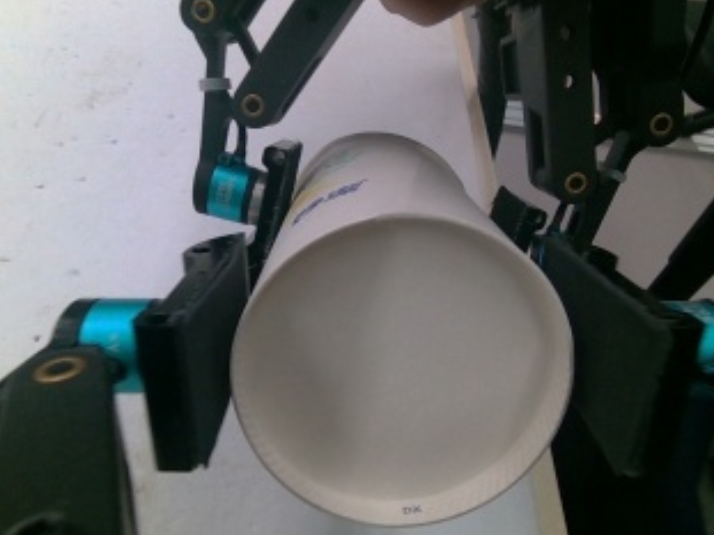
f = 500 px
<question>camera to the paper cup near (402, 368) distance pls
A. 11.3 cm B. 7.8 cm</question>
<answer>B.</answer>
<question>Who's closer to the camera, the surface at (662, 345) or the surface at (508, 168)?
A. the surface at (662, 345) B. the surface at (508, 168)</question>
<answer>A.</answer>
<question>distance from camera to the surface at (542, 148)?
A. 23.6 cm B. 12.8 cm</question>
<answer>B.</answer>
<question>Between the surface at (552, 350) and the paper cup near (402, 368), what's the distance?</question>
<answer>2.3 cm</answer>
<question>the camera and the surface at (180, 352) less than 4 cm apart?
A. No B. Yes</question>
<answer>A.</answer>
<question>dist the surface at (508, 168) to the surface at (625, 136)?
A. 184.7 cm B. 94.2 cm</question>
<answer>B.</answer>
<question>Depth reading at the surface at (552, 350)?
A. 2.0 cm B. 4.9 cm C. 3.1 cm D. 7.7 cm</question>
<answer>D.</answer>
